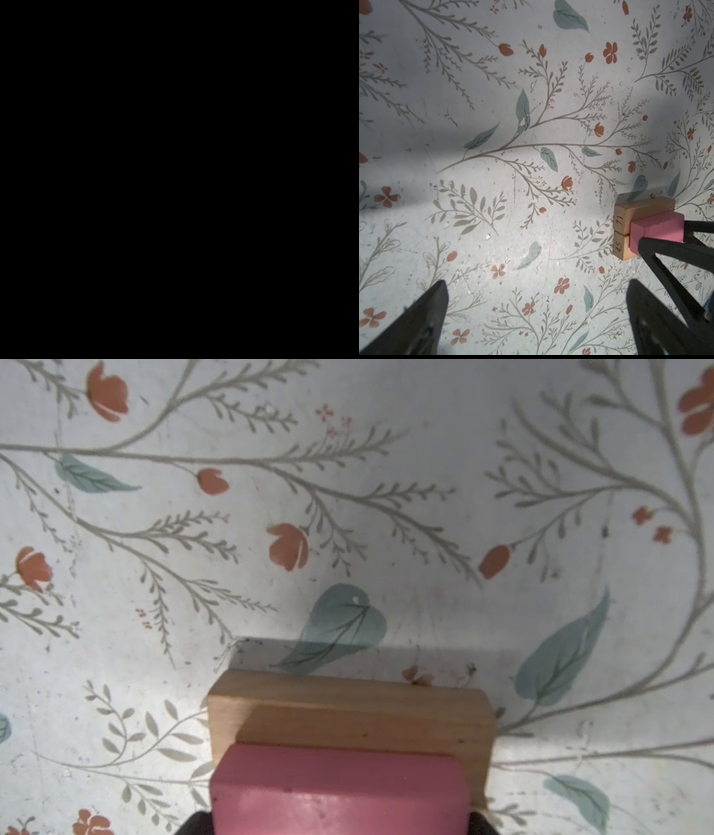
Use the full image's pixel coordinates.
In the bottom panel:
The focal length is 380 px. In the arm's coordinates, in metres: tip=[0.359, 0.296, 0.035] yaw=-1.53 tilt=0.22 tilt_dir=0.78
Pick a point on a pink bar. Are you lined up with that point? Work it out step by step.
Pink bar: at (339, 813)
Where the gripper would land: (334, 832)
Offset right in the image ≈ 0.001 m
Offset up in the image ≈ 0.010 m
Image right, in the arm's axes = (cos(yaw), sin(yaw)) = (cos(-1.53), sin(-1.53)) = (0.041, -0.999)
Image up, in the arm's axes = (-sin(yaw), cos(yaw)) = (0.999, 0.041)
Move = offset right × image right + offset up × image up = 0.001 × (0.041, -0.999) + 0.010 × (0.999, 0.041) = (0.010, -0.001) m
Target = tip + move = (0.359, 0.296) + (0.010, -0.001) = (0.369, 0.295) m
Length of the move = √(0.010² + (-0.001)²) = 0.010 m
Lined up (within 0.02 m)? 0.010 < 0.02, so yes
